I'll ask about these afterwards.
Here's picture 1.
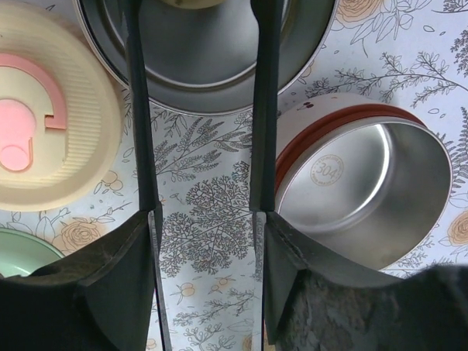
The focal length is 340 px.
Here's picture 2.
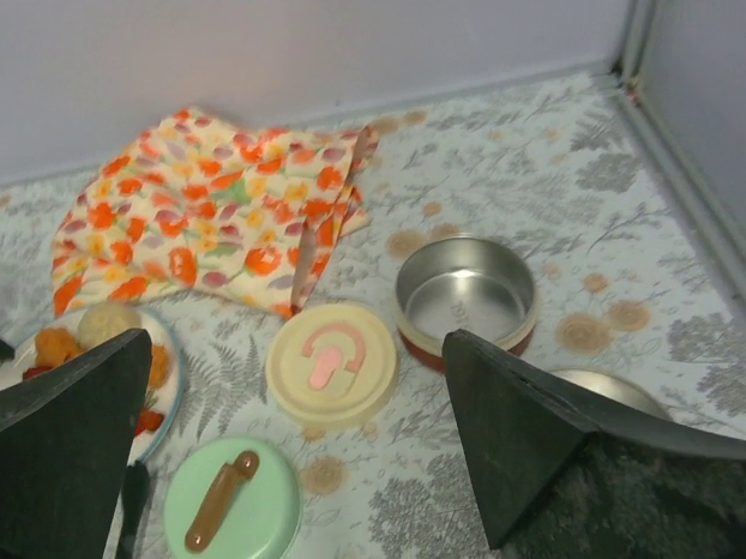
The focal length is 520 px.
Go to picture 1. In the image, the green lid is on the left.
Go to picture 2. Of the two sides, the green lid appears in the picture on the left.
